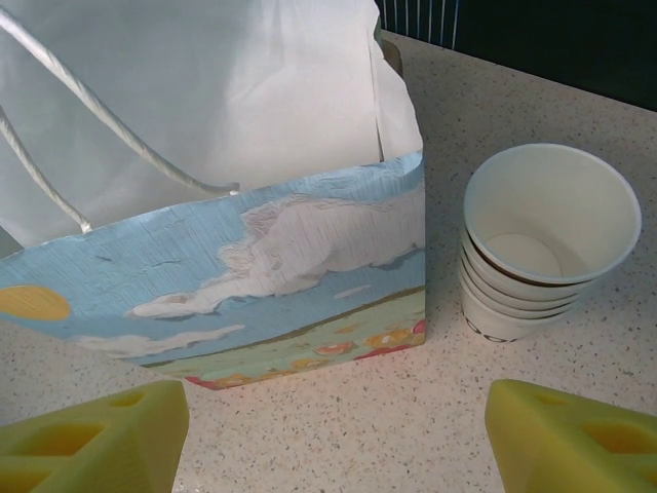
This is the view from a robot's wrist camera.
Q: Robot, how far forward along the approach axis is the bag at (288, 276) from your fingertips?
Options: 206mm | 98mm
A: 98mm
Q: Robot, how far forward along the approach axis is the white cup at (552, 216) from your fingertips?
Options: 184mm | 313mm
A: 184mm
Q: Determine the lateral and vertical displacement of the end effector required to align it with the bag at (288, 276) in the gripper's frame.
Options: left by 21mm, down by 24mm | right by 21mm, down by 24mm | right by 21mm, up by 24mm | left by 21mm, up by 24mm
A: left by 21mm, down by 24mm
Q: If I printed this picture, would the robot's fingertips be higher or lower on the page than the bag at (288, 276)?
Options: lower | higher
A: lower
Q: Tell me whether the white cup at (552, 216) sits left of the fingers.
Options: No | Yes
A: No
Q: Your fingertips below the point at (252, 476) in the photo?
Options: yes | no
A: no
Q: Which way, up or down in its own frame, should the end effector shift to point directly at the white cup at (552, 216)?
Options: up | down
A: down
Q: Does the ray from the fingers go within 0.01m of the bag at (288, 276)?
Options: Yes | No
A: No
